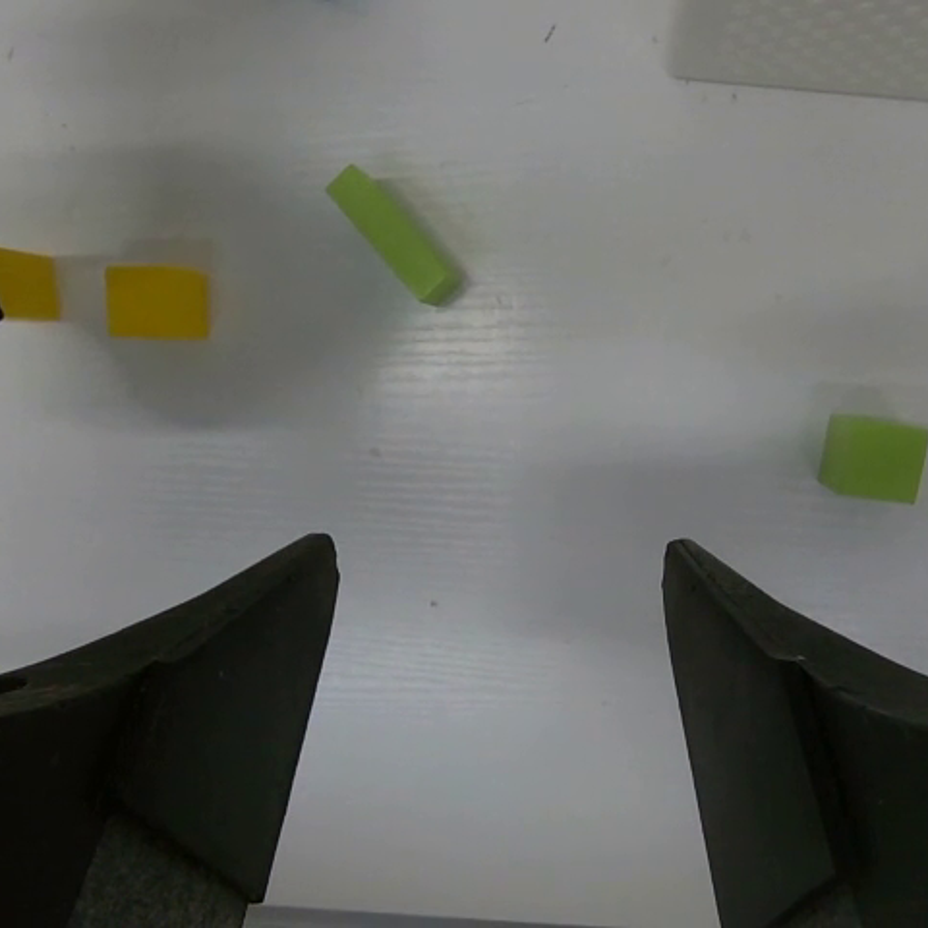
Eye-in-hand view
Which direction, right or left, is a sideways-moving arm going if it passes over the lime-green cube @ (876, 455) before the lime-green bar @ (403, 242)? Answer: Left.
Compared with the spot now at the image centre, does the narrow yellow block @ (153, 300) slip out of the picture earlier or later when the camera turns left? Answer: Later.
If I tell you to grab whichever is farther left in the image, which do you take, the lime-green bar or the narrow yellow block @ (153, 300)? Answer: The narrow yellow block.
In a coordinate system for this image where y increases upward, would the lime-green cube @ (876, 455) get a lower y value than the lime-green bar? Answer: Yes.
